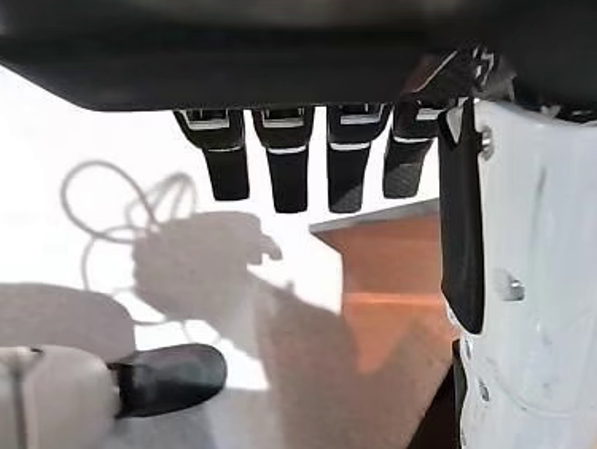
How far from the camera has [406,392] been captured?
54.0cm

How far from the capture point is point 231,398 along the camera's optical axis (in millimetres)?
502

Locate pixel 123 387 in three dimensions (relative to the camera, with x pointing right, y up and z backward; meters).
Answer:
(-0.150, -0.140, -0.439)

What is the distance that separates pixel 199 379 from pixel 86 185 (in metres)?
0.224

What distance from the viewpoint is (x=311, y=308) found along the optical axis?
1.773 ft

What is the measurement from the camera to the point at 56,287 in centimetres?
49.4

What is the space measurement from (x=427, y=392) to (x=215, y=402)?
0.225 m

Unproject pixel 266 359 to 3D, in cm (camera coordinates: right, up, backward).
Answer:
(-3.3, -13.8, -51.8)

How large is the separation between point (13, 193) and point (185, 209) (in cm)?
16.2

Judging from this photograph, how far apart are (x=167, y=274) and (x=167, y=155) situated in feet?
0.414

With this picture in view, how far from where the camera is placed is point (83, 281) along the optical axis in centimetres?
50.1

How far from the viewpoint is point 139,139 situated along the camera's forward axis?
544mm

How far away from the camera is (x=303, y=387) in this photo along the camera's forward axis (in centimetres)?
51.9

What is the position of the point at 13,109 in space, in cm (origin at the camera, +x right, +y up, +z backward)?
(-28.3, 11.4, -52.5)

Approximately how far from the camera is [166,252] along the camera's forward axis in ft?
1.715

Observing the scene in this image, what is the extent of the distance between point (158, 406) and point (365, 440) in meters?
0.212

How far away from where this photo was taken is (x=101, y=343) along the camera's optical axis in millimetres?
490

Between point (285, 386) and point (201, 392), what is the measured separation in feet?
0.286
